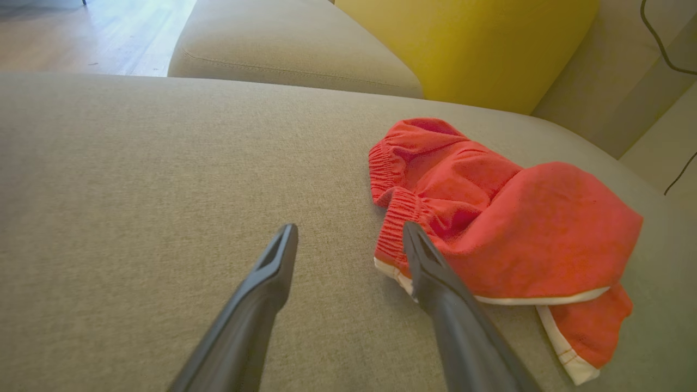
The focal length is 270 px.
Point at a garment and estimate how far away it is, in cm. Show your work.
Location: (531, 227)
Opposite edges: (369, 161), (631, 305)
Apparent span = √((631 − 369)² + (305 − 161)²) = 299 px
Actual span ≈ 21.1 cm
Distance = focal length × actual span ÷ apparent span = 270 × 21.1 ÷ 299 = 19.1 cm
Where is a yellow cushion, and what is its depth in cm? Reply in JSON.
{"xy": [485, 49], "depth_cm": 57.5}
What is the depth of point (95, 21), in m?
1.323
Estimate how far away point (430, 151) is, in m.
0.220
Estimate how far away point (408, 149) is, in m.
0.215
